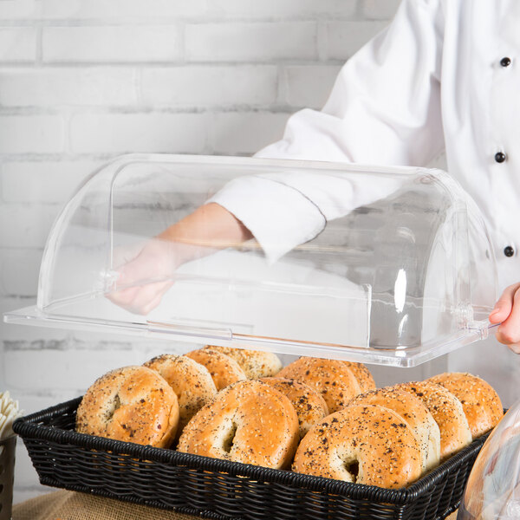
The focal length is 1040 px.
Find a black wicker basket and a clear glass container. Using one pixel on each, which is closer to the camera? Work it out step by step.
Black wicker basket: pixel (224, 477), depth ≈ 97.1 cm
Clear glass container: pixel (496, 475), depth ≈ 80.0 cm
Comparison: 80.0 < 97.1
Closer: clear glass container
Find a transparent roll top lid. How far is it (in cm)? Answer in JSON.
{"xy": [276, 279], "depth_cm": 110.9}
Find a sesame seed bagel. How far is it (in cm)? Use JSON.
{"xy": [361, 448], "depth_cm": 96.3}
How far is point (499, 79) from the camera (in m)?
1.431
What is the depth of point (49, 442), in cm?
105.9
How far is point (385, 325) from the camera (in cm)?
101.5
